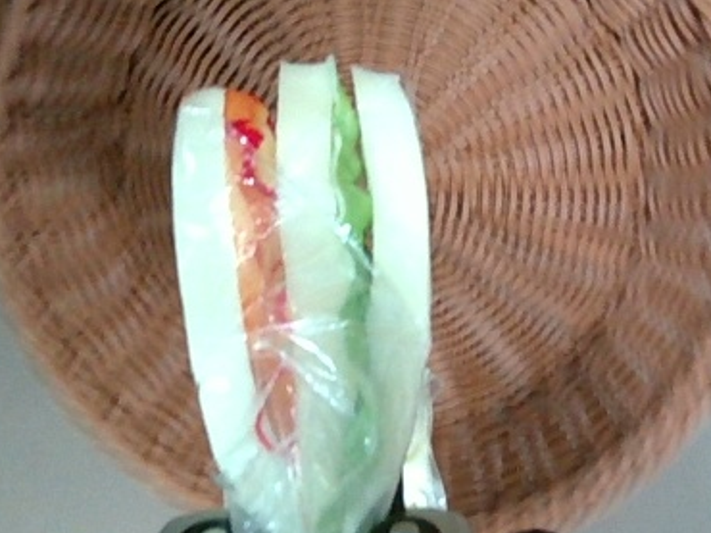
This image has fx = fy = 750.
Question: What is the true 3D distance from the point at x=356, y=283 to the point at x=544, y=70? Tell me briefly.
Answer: Close to 6.7 in.

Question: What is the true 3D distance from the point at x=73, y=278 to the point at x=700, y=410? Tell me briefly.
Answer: Close to 9.8 in.

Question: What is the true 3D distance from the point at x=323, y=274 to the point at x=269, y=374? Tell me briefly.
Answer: Close to 0.8 in.

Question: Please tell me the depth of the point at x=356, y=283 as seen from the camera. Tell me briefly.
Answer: Around 5.5 in.

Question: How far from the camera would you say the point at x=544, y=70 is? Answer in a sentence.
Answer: The camera is 10.7 in from the point at x=544, y=70.

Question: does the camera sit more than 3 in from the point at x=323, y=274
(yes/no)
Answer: Yes.

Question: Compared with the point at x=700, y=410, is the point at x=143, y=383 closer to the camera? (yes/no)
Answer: No.

